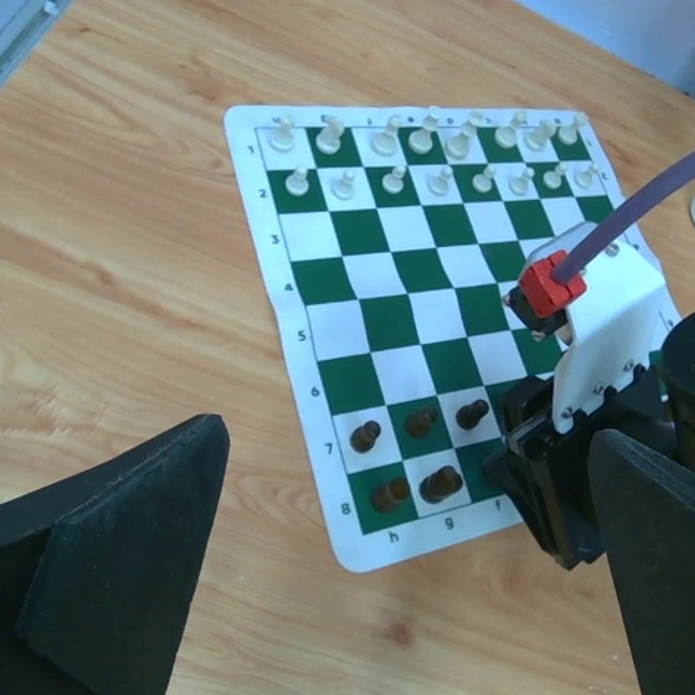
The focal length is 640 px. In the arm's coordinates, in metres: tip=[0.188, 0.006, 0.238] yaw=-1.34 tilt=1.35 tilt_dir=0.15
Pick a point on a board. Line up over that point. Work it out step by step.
Board: pixel (390, 268)
Where the gripper would land: (267, 569)
Offset right in the image ≈ 0.061 m
Offset up in the image ≈ 0.207 m
Image right, in the arm's axes = (cos(yaw), sin(yaw)) = (cos(-1.34), sin(-1.34)) = (0.229, -0.973)
Image up, in the arm's axes = (-sin(yaw), cos(yaw)) = (0.973, 0.229)
Move = offset right * image right + offset up * image up = 0.061 * (0.229, -0.973) + 0.207 * (0.973, 0.229) = (0.215, -0.012) m
Goal = tip + move = (0.188, 0.006) + (0.215, -0.012) = (0.403, -0.006) m
Length of the move = sqrt(0.215^2 + (-0.012)^2) = 0.215 m
Already lined up (within 0.02 m)? 0.215 >= 0.02, so no
